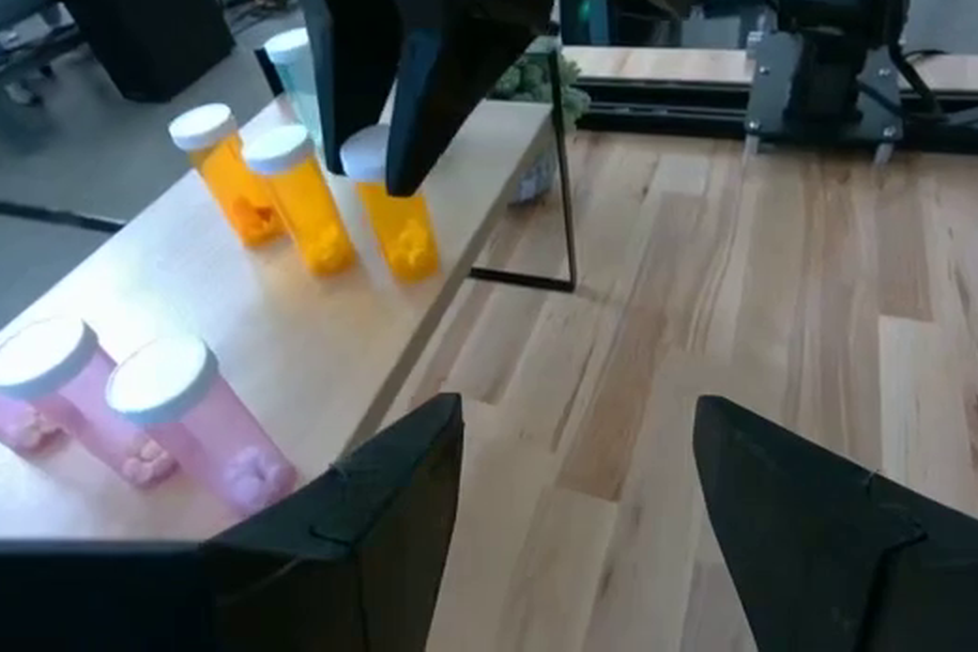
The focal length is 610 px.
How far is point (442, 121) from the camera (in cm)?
18.4
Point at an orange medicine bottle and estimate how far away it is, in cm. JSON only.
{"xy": [400, 218], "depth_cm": 24.1}
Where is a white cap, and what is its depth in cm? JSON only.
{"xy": [162, 380], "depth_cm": 15.9}
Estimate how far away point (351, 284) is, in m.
0.263
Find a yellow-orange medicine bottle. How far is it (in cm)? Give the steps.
Pixel: (203, 132)
Endpoints: (193, 109), (260, 243)
Span in pixels = sqrt((260 - 193)^2 + (243 - 109)^2) = 150 px
Real span: about 6.4 cm
Depth = focal length * real span / span in pixels = 610 * 6.4 / 150 = 26.0 cm
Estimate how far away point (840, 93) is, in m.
0.507
